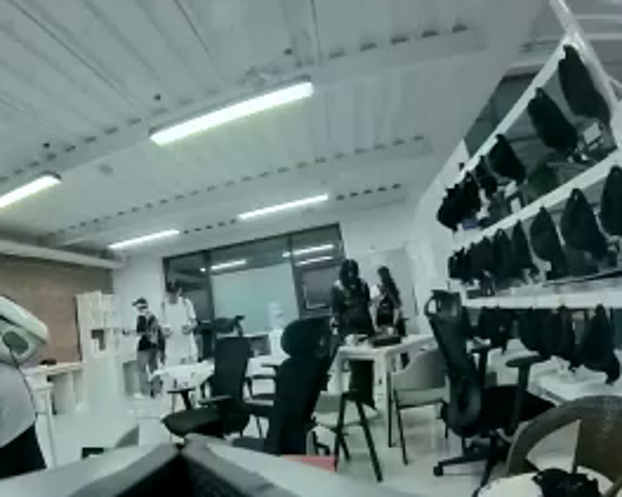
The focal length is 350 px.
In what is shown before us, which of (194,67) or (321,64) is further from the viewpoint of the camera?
(321,64)

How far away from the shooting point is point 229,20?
166.2 cm

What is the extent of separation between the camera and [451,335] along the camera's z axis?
197.3 cm

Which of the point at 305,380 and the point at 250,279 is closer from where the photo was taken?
the point at 305,380

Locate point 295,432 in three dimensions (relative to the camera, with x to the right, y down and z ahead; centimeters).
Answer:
(-3.1, 78.5, 144.5)

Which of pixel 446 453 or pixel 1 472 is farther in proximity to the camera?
pixel 446 453

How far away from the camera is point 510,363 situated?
5.882 ft

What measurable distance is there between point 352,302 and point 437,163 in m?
2.347

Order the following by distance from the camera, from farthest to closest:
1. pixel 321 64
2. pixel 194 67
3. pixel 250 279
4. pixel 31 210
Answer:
pixel 250 279 > pixel 31 210 > pixel 321 64 > pixel 194 67

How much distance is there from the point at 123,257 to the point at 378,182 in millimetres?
3797

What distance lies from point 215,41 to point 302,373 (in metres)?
2.045

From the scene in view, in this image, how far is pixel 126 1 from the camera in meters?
1.552

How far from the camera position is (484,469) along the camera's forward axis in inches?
80.88

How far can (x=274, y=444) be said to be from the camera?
134.8cm

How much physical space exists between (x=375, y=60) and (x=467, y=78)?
1011 millimetres

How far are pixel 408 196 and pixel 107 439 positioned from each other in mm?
5091

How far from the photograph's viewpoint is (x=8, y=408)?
97.4 centimetres

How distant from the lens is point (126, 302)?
15.191ft

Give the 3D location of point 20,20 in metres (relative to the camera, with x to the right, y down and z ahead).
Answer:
(-1.462, -1.330, 1.328)

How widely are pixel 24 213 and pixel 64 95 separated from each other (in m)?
2.491

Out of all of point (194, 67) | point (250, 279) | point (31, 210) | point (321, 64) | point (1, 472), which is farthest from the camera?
point (250, 279)

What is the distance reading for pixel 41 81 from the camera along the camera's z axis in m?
1.812

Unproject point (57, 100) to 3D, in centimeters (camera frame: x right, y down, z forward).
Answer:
(-175.1, -114.8, 204.5)
